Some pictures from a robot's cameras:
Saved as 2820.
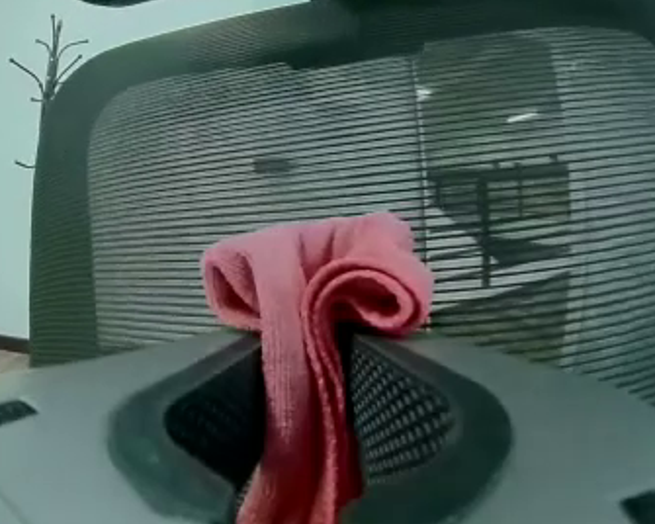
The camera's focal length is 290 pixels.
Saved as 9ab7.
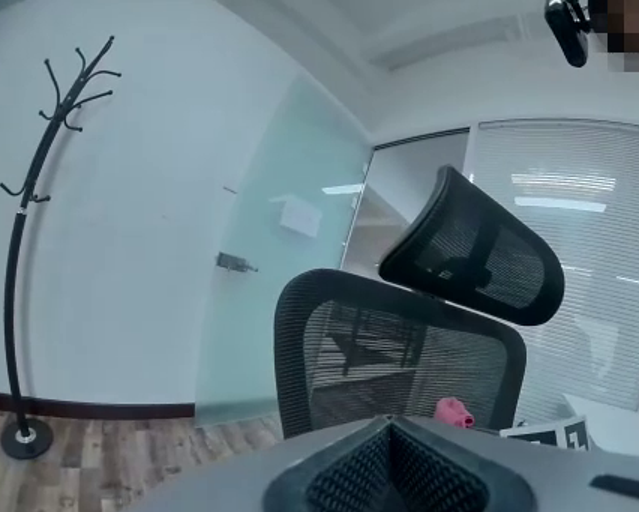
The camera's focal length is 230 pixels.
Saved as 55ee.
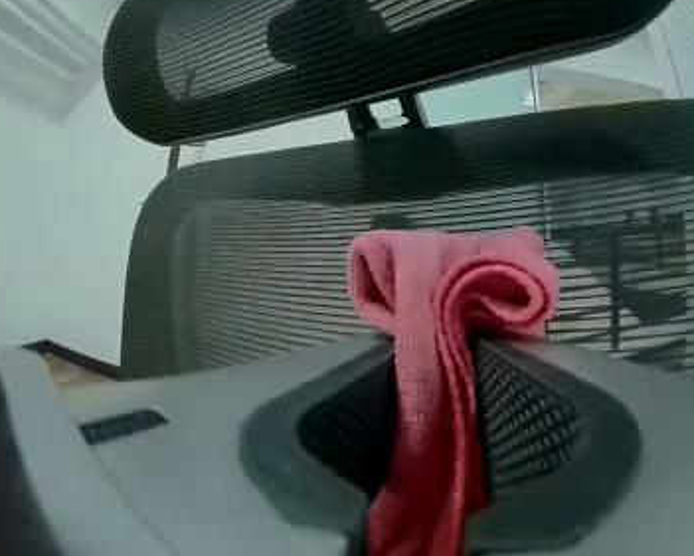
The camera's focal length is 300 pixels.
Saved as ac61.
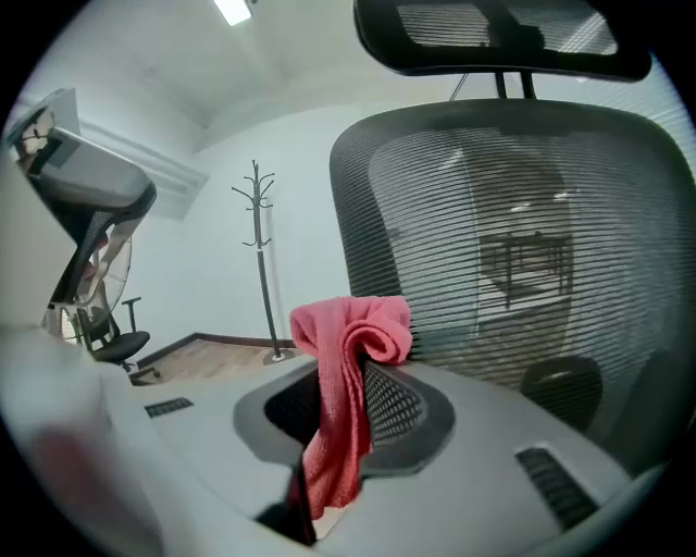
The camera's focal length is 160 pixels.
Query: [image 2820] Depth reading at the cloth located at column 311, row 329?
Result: approx. 10.1 centimetres
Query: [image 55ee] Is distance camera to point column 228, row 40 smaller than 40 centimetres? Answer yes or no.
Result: yes
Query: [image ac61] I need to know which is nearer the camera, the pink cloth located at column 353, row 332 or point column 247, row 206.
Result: the pink cloth located at column 353, row 332
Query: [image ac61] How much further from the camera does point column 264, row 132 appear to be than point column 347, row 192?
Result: approx. 116.9 centimetres
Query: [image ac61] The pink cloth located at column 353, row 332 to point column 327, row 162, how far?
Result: approx. 159.5 centimetres
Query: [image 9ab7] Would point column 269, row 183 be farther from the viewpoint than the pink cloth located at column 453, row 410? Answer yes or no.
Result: yes
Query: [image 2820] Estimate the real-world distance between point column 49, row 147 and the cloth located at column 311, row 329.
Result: approx. 27.1 centimetres
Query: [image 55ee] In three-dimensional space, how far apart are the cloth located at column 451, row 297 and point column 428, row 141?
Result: approx. 11.6 centimetres
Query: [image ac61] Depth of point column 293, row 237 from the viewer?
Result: approx. 136.9 centimetres
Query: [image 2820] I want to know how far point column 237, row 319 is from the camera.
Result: approx. 10.4 centimetres
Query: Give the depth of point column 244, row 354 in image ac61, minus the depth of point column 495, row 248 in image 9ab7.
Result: 109.6 centimetres
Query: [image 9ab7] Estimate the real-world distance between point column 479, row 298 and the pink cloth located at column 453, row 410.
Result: approx. 18.7 centimetres
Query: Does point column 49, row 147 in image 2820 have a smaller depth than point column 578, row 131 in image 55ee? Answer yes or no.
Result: no
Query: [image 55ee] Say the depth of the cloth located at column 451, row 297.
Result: approx. 9.6 centimetres
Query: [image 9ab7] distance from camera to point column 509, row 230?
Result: approx. 28.5 centimetres
